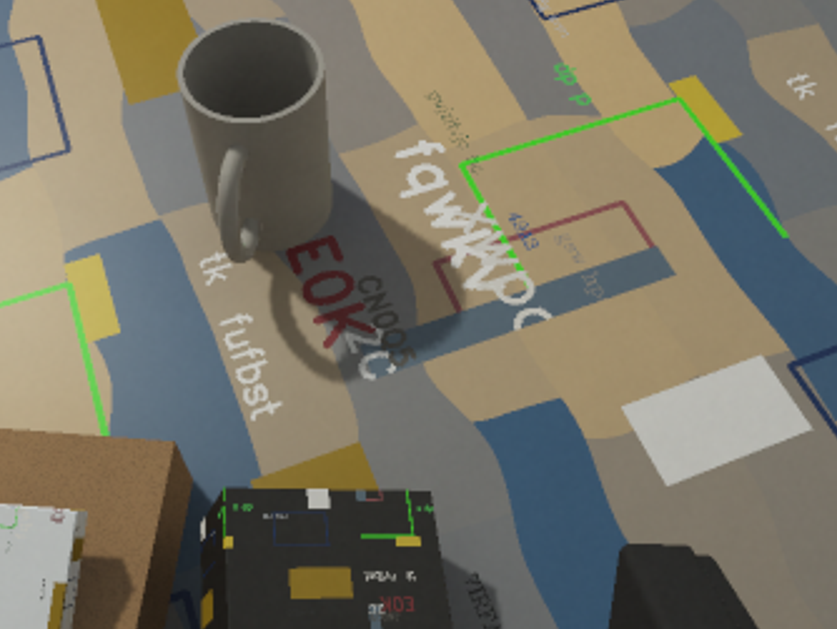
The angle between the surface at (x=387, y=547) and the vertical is 69 degrees.
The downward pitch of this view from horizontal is 60 degrees.
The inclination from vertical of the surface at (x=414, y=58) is 90 degrees.
